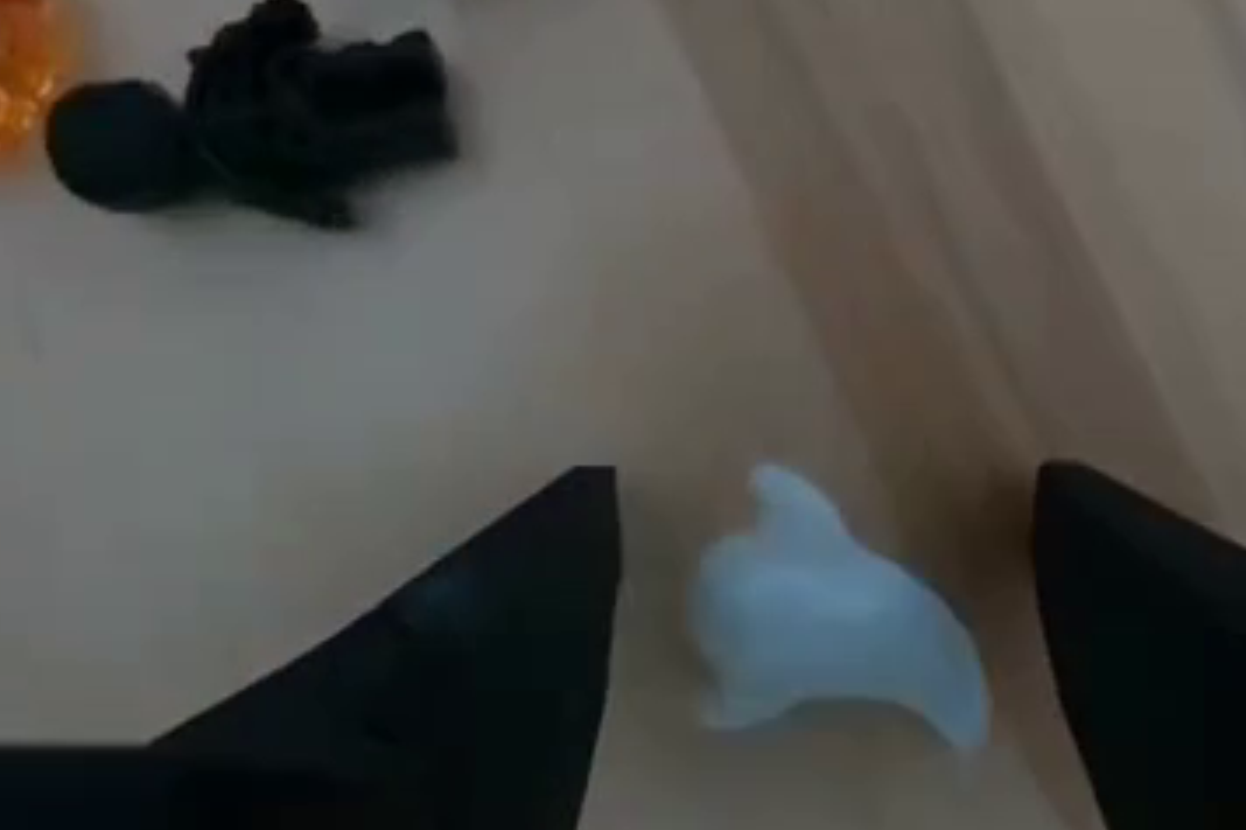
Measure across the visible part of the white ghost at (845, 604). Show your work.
Actual span ≈ 2.5 cm
Opposite edges: (692, 591), (954, 614)
Span in pixels = √((954 - 692)² + (614 - 591)²) = 263 px
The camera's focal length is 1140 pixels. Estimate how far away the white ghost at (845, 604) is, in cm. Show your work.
Depth = focal length × actual span / span in pixels = 1140 × 2.5 / 263 = 10.8 cm
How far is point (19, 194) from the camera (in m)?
0.108
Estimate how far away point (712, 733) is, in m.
0.108
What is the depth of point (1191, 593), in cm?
7.6
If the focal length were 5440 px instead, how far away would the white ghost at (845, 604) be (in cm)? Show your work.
Depth = focal length × actual span / span in pixels = 5440 × 2.5 / 263 = 51.7 cm
